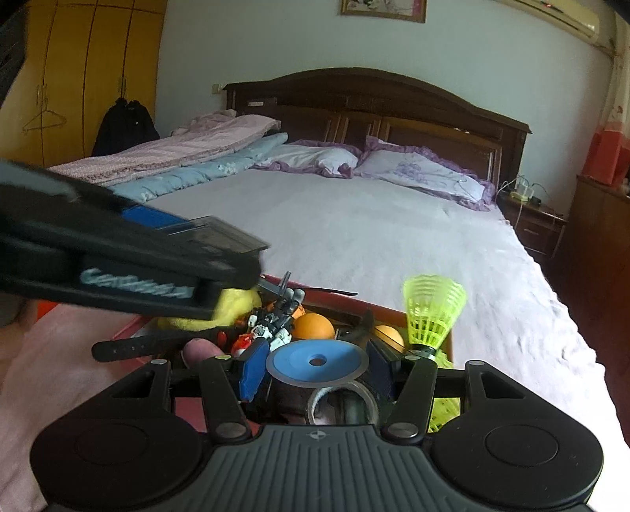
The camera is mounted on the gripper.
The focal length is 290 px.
Operator: From this vantage point, how far off is point (168, 108) (centimeters)? Format: JSON
Robot: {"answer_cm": 201.7}
Operator: Give the pixel coordinates of the blue disc. Format: JSON
Robot: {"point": [317, 360]}
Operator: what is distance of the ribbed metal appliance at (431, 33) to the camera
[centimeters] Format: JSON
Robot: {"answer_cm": null}
Operator: Point (432, 384) to the tape roll at (343, 406), how far (centimeters)? Format: JSON
Robot: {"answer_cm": 11.3}
